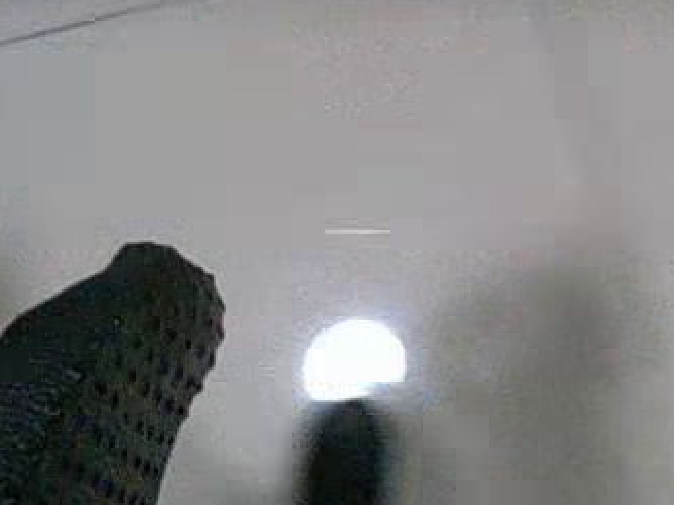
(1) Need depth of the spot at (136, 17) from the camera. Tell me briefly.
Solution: 66.0 centimetres from the camera.
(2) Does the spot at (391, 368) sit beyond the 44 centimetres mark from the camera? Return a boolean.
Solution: True
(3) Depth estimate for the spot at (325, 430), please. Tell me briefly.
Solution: The depth is 57.1 centimetres.
